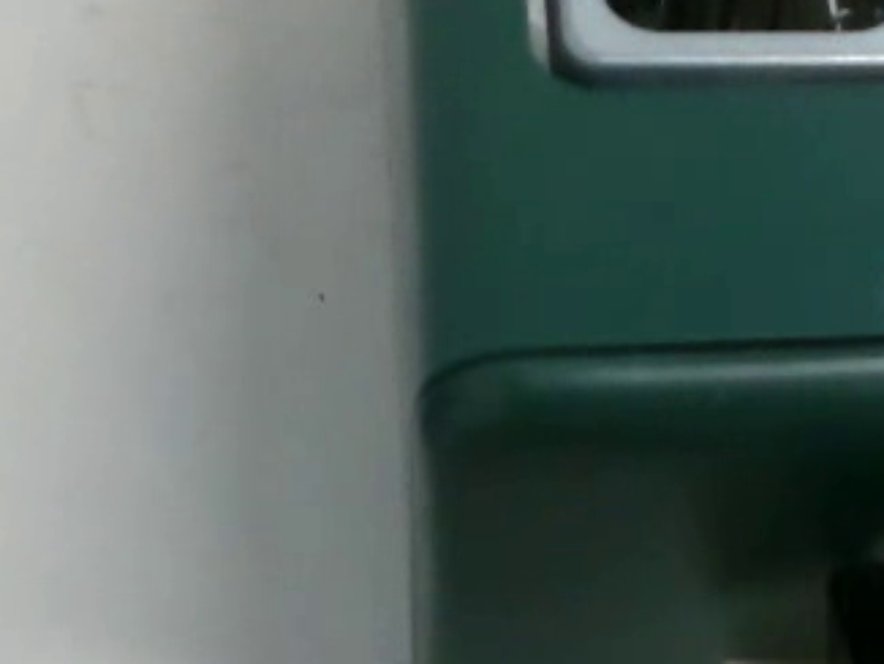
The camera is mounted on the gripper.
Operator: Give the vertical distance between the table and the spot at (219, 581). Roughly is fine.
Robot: ~0 millimetres
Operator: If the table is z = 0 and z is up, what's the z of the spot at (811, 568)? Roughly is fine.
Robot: ~115 millimetres
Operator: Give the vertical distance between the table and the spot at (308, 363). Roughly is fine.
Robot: ~0 millimetres
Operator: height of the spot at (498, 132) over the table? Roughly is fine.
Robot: ~158 millimetres
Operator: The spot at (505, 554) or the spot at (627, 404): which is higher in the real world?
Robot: the spot at (627, 404)
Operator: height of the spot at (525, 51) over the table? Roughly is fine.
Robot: ~158 millimetres
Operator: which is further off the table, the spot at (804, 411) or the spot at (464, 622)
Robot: the spot at (804, 411)
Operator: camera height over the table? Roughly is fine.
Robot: ~303 millimetres
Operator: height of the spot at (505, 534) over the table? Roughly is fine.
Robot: ~130 millimetres
